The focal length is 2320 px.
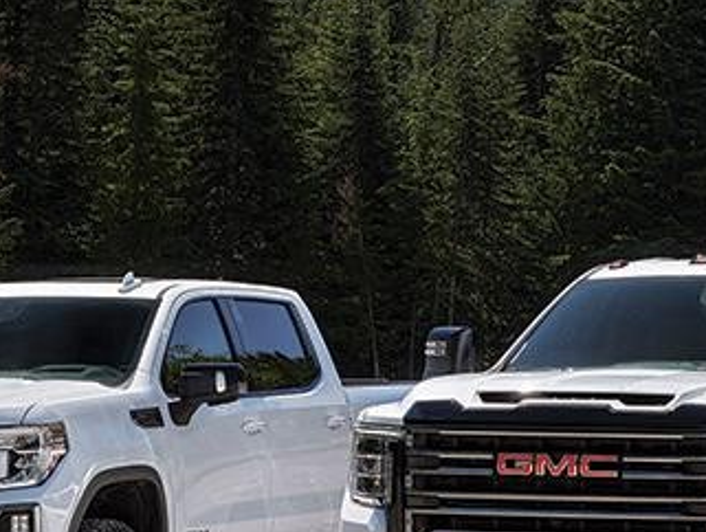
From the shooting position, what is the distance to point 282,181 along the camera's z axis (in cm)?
6812

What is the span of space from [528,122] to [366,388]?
203ft

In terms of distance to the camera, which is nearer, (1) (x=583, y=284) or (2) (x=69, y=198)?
(1) (x=583, y=284)

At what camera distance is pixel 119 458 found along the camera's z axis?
11811mm

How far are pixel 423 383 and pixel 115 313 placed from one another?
3.31 m

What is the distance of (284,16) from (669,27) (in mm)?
14696

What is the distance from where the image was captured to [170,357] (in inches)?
501

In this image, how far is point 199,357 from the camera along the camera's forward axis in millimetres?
13036

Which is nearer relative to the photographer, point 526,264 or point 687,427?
point 687,427

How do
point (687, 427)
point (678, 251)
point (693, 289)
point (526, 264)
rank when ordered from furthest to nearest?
1. point (526, 264)
2. point (678, 251)
3. point (693, 289)
4. point (687, 427)

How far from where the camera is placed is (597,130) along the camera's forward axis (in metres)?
59.1

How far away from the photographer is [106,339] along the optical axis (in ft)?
41.9

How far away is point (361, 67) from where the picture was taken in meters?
77.0

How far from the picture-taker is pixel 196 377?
12.3m

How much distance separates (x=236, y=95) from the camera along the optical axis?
67.9 meters

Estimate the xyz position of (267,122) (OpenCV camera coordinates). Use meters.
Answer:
(-2.52, -4.24, 68.29)

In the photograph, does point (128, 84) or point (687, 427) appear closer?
point (687, 427)

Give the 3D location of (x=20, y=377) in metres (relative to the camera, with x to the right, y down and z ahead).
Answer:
(-1.78, 0.60, 12.47)

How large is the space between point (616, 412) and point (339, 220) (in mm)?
67202

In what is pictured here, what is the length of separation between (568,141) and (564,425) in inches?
2041

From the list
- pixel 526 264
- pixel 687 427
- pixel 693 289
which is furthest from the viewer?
pixel 526 264

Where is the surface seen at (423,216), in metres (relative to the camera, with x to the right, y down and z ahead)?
(2.40, -1.68, 78.75)

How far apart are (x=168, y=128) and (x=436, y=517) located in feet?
208
